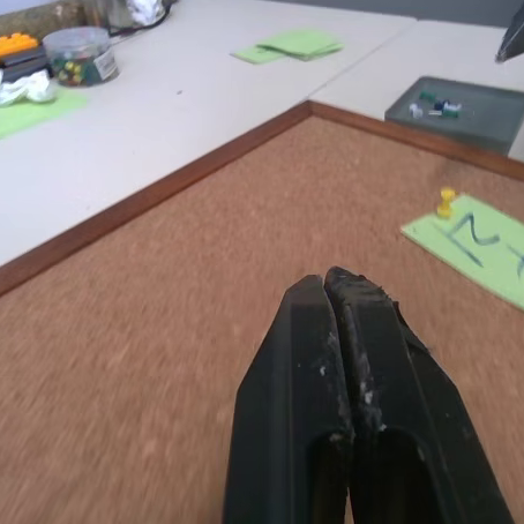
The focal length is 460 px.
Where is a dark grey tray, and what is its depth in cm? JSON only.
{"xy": [488, 122], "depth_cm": 32.9}
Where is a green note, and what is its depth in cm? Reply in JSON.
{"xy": [488, 246], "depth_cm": 21.7}
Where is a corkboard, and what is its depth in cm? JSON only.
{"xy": [77, 397], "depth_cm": 16.4}
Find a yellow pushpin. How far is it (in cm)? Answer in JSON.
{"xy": [444, 211], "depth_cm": 23.8}
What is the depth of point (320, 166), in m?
0.285
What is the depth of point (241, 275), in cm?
20.9
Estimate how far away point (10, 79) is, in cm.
43.8
